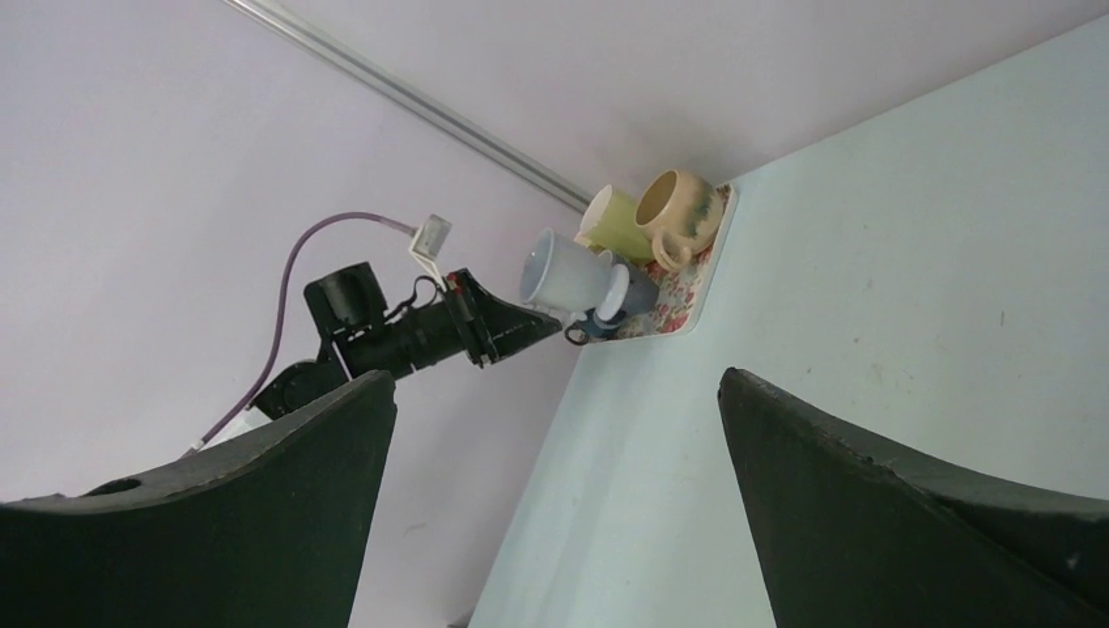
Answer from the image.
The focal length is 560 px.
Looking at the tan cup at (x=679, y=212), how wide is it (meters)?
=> approximately 0.100 m
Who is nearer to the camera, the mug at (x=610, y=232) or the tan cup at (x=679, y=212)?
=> the tan cup
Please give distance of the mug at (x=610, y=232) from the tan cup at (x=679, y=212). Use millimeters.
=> approximately 131 mm
